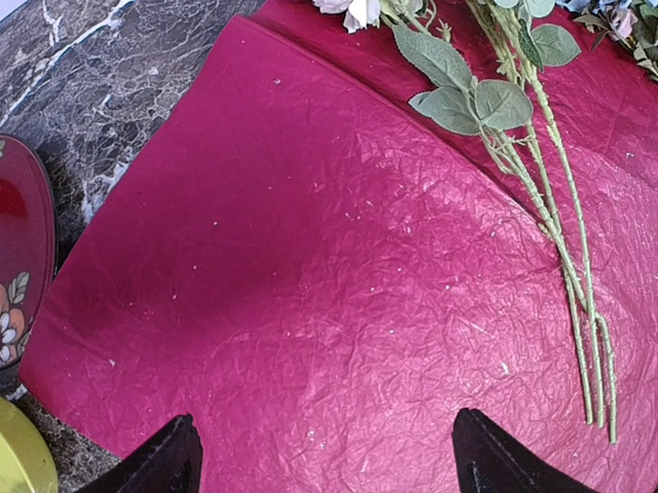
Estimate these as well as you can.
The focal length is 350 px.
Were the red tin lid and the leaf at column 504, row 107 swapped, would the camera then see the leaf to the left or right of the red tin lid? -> Left.
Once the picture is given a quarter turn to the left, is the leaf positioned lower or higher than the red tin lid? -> Higher.
